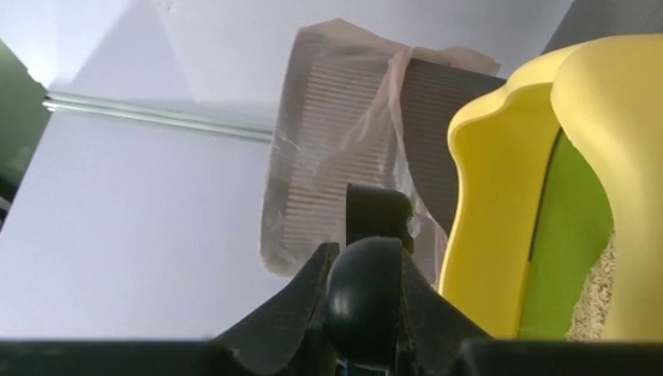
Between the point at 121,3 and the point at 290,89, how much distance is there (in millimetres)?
521

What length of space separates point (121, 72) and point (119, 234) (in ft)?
1.06

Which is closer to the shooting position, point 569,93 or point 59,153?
point 569,93

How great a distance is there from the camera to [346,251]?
0.406 feet

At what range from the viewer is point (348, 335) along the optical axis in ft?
0.36

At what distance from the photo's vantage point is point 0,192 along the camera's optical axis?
2.53m

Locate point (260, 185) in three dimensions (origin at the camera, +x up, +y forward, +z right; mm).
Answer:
(5, 1121, -148)

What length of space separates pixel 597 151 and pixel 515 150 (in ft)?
0.72

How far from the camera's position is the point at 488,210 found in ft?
1.15

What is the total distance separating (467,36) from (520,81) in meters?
0.56

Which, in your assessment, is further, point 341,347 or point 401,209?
point 401,209

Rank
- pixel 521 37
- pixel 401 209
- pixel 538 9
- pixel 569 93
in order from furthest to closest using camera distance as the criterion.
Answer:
pixel 521 37, pixel 538 9, pixel 401 209, pixel 569 93

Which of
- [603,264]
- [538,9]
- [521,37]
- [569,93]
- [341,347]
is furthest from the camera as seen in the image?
[521,37]

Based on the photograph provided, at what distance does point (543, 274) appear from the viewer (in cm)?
36.8

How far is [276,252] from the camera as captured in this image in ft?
1.55

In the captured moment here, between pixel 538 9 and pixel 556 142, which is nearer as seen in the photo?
pixel 556 142

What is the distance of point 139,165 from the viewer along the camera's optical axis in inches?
44.85

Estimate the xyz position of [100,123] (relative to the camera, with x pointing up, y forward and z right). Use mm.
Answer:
(142, 1177, -502)

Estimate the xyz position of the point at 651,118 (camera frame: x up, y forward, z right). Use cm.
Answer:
(1.8, 12.9, 8.4)

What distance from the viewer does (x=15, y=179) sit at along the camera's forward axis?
258.0 cm

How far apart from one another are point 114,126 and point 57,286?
1.162 ft

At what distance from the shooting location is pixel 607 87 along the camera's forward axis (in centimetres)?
13.8

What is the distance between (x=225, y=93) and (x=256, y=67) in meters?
0.14
